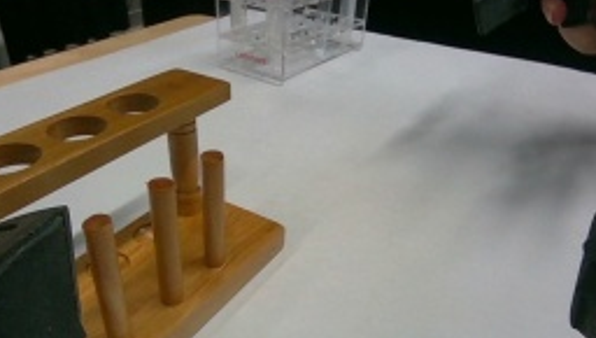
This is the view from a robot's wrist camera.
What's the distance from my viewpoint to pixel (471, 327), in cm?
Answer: About 22.7 cm.
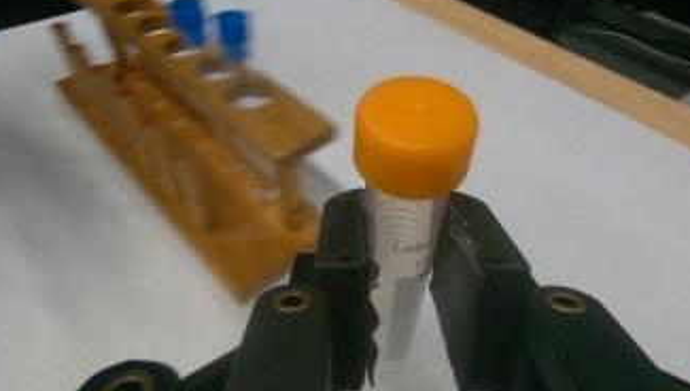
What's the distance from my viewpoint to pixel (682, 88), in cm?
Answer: About 152.6 cm.
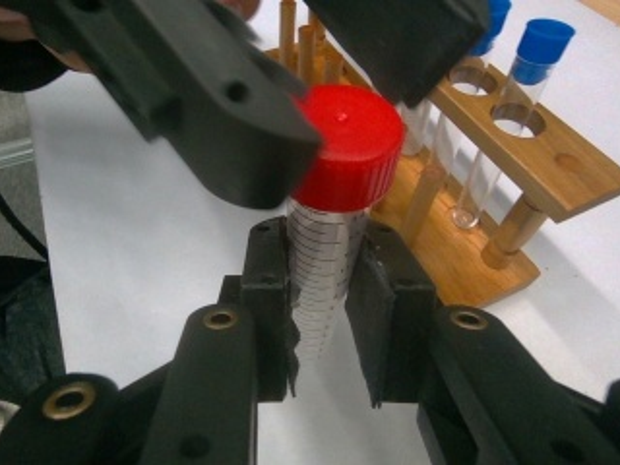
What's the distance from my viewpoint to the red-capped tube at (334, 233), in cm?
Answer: About 8.0 cm.
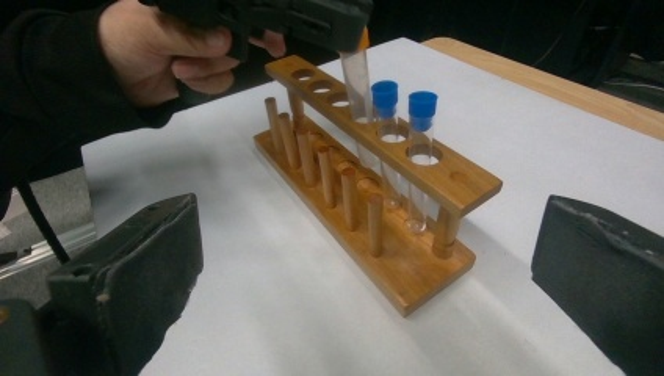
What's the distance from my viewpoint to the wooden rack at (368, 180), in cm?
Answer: About 30.4 cm.
